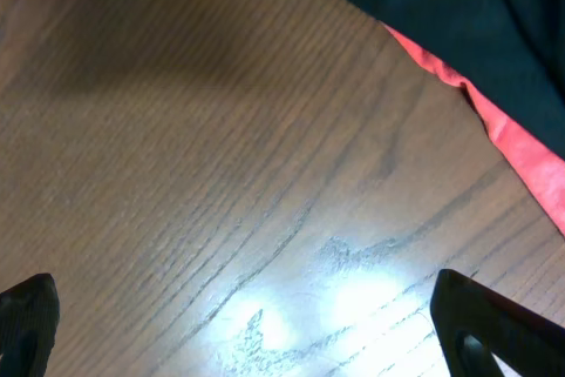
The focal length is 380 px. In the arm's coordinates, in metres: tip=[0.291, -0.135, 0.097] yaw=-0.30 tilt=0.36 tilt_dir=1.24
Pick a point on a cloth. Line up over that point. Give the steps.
Cloth: at (511, 14)
Spot straight below the gripper: (239, 215)
Error right in the picture ≈ 0.130 m
Error up in the picture ≈ 0.101 m
Picture right, in the arm's axes = (cos(yaw), sin(yaw)) = (cos(-0.30), sin(-0.30)) = (0.955, -0.296)
Picture up, in the arm's axes = (-sin(yaw), cos(yaw)) = (0.296, 0.955)
Move = error right × picture right + error up × picture up = 0.130 × (0.955, -0.296) + 0.101 × (0.296, 0.955) = (0.154, 0.058) m
New position = tip + move = (0.291, -0.135) + (0.154, 0.058) = (0.445, -0.077) m
Length of the move = √(0.154² + 0.058²) = 0.165 m
Lined up already (within 0.02 m)? 0.165 ≥ 0.02, so no
